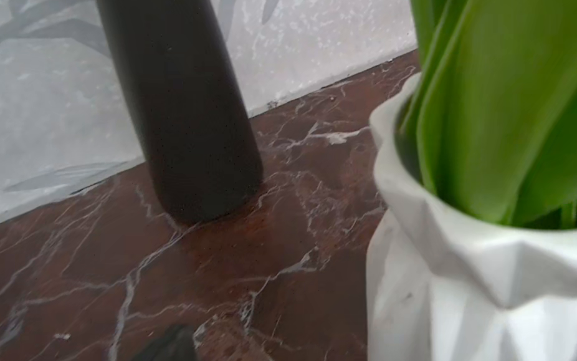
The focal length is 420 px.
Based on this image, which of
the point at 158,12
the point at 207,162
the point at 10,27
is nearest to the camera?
the point at 158,12

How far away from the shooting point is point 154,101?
0.36 metres

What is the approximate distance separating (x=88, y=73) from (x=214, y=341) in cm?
29.6

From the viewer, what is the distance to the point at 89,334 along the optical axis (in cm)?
37.9

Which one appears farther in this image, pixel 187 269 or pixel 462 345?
pixel 187 269

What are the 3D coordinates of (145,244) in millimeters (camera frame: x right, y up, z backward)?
(-118, -49, -432)

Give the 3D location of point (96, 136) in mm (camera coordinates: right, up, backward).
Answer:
(-199, 50, -528)

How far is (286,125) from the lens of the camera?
52.4cm

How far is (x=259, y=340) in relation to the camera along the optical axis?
34.3cm

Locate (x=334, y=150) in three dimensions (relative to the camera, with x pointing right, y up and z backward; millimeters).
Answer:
(54, 32, -477)

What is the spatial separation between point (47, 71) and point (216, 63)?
7.98 inches

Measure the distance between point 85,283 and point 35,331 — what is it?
40 mm

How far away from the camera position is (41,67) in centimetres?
46.9

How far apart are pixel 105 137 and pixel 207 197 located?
0.18 metres

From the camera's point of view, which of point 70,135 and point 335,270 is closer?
point 335,270

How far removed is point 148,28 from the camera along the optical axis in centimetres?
32.0

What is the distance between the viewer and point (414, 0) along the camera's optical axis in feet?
0.30

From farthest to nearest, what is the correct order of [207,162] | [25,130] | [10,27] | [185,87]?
[25,130], [10,27], [207,162], [185,87]

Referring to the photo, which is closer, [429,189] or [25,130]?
[429,189]

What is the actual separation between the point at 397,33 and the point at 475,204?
2.041 ft

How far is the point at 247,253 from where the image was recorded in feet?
1.31

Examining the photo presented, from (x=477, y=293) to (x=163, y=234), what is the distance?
1.245ft

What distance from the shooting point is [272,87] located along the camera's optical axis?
0.59 meters
